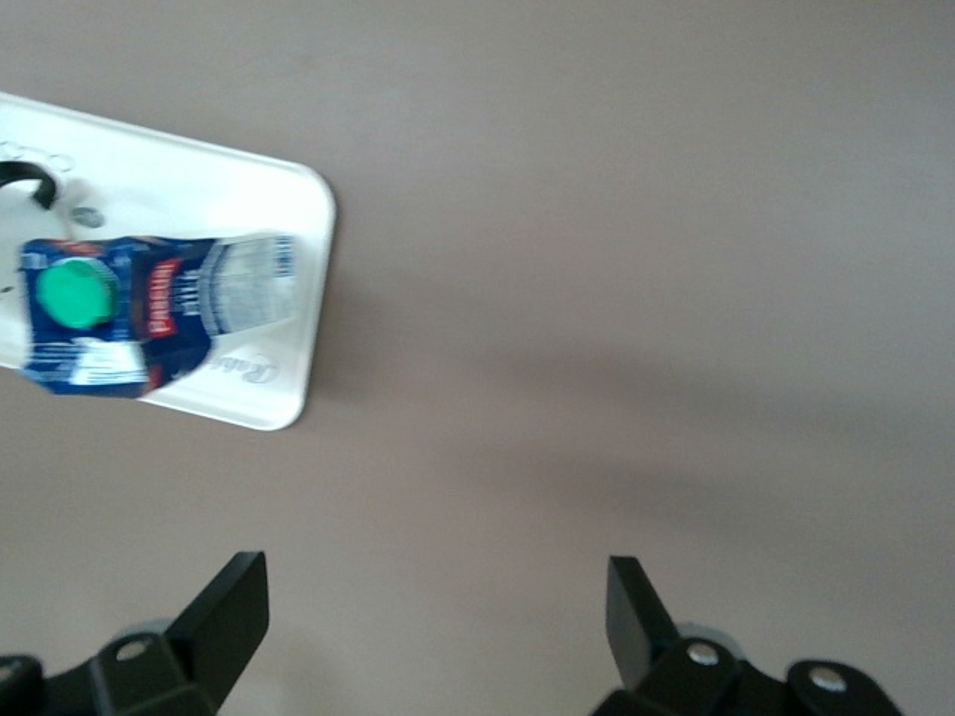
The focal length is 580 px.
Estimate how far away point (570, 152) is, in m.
0.427
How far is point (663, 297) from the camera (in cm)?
44.8
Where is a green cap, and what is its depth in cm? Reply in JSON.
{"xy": [75, 290], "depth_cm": 27.2}
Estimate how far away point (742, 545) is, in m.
0.494
